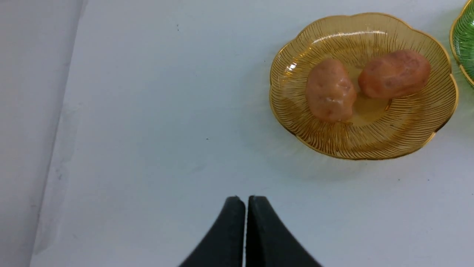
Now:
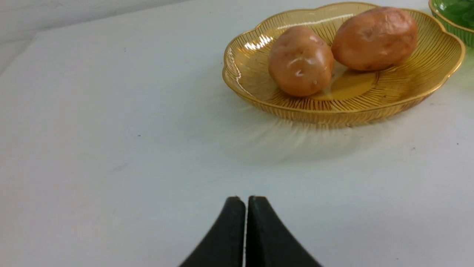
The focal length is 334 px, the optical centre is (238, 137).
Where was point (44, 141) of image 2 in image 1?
[137, 135]
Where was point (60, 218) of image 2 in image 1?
[167, 206]
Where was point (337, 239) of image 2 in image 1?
[338, 243]
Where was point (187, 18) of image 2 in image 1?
out of view
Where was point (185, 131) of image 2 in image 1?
[240, 139]
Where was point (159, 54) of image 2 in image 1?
[208, 39]
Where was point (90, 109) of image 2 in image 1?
[163, 104]
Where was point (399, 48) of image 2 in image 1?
[410, 90]
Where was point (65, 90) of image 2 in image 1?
[136, 77]
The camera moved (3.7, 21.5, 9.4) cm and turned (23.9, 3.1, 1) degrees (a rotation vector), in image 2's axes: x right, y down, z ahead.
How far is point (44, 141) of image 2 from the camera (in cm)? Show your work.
Match in image 1: (137, 135)
Lens distortion: small
With the camera's turn undone = (137, 135) rotated by (-23.9, -3.1, -1) degrees = (107, 286)
Shift in y = 286 − 141 = 145 px
Pixels from centre = 286 − 137 = 149 px
Depth = (focal length × move down − pixels from centre × move ahead) / shift = (334 × 21.5 − 149 × 9.4) / 145 = (7181 − 1400.6) / 145 = 5780.4 / 145 = 39.9 cm
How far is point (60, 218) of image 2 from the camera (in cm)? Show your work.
Match in image 1: (167, 206)
Lens distortion: small
With the camera's turn undone = (167, 206) rotated by (-23.9, -3.1, -1) degrees = (134, 380)
Shift in y = 380 − 218 = 162 px
Pixels from centre = 380 − 137 = 243 px
Depth = (focal length × move down − pixels from centre × move ahead) / shift = (334 × 21.5 − 243 × 9.4) / 162 = (7181 − 2284.2) / 162 = 4896.8 / 162 = 30.2 cm
